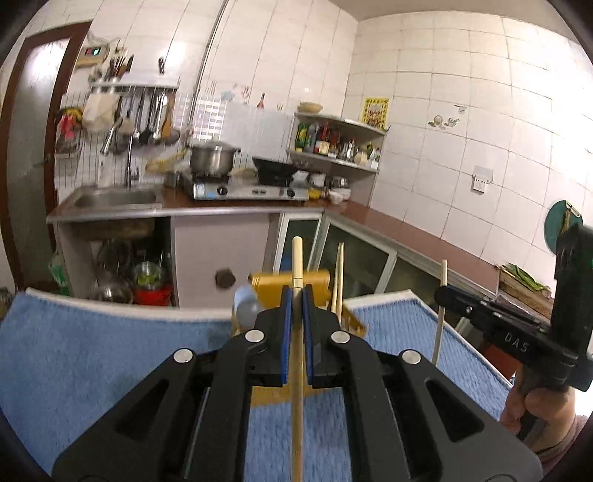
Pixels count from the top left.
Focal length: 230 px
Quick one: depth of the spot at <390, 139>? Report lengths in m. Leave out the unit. 1.579
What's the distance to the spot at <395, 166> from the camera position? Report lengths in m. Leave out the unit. 1.578
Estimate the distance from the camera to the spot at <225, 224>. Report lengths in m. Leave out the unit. 1.094
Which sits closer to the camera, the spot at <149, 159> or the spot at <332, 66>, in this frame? spot at <149, 159>
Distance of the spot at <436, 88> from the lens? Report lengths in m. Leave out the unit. 1.180
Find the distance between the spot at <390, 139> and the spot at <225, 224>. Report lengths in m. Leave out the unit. 1.381
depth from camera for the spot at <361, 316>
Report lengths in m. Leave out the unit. 0.473
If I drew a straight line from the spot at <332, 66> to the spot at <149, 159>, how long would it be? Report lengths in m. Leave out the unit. 1.703
